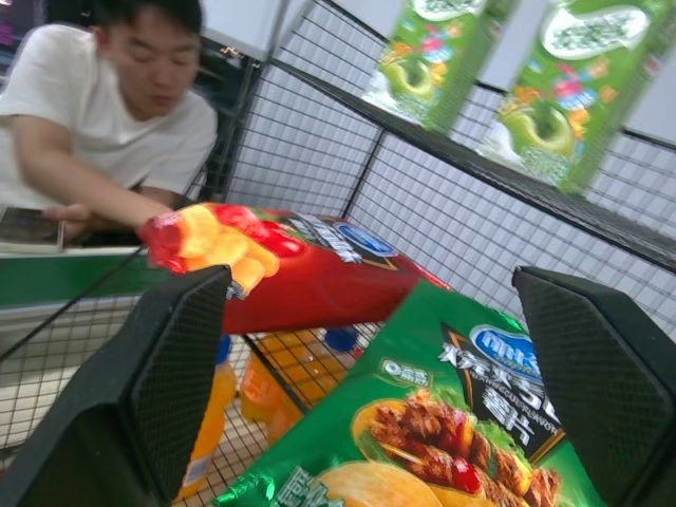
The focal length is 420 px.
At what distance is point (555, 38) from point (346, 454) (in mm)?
232

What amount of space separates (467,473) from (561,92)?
0.637 feet

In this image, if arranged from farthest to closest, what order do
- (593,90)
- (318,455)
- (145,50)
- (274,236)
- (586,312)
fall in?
1. (145,50)
2. (274,236)
3. (593,90)
4. (318,455)
5. (586,312)

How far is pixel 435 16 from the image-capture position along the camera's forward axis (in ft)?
0.854

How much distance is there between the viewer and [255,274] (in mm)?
227

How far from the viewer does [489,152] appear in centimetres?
24.8

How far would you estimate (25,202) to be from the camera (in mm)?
805

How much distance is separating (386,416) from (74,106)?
87.4 cm

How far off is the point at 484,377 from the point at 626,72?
0.166 meters

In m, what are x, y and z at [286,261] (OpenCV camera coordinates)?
(-0.028, 0.004, 0.243)

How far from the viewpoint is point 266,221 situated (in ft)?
0.904

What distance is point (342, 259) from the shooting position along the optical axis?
0.272m

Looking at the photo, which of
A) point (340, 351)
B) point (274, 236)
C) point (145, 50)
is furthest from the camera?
point (145, 50)

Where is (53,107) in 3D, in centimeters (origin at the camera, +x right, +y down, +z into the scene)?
(-51.4, -26.8, 74.7)

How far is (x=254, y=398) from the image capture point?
1.381 feet

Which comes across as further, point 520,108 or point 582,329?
point 520,108

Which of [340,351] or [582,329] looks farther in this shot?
[340,351]

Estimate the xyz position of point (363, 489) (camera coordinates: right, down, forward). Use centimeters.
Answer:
(1.0, 8.0, 14.0)

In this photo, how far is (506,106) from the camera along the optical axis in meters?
0.239

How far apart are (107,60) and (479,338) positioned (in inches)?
34.38

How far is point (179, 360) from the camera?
0.233 ft

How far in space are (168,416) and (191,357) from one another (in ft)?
0.038

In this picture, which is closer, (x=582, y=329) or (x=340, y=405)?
(x=582, y=329)
